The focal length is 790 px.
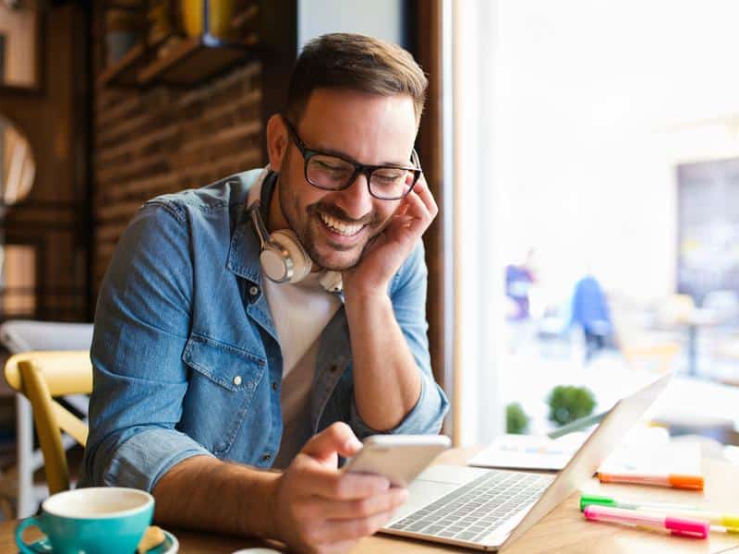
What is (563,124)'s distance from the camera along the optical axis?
3757mm

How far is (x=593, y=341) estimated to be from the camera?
14.1 feet

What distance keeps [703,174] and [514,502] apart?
514 cm

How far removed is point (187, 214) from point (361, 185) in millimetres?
295

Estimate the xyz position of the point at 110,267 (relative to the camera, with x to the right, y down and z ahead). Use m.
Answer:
(-0.40, -0.02, 1.22)

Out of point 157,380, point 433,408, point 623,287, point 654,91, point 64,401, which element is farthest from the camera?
point 623,287

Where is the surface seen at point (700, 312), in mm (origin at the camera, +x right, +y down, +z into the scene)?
(2122, 228, 5080)

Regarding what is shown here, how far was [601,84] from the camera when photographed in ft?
12.5

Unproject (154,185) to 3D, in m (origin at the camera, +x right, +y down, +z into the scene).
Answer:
(-0.92, -0.39, 3.36)

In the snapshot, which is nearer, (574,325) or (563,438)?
(563,438)

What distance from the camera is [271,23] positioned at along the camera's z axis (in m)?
2.24

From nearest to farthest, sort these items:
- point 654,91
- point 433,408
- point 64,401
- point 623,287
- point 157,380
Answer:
point 157,380 → point 433,408 → point 64,401 → point 654,91 → point 623,287

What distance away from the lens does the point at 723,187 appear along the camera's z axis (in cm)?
544

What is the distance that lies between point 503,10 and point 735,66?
1790 mm

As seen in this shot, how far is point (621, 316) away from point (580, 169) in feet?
3.60

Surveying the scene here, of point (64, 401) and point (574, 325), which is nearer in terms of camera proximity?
point (64, 401)

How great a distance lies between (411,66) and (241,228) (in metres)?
0.39

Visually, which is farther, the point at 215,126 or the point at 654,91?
the point at 654,91

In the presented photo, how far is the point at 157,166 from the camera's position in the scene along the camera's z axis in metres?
3.35

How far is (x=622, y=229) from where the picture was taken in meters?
5.14

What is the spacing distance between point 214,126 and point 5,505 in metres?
1.45

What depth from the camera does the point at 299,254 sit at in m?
1.28

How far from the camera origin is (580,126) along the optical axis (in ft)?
13.0
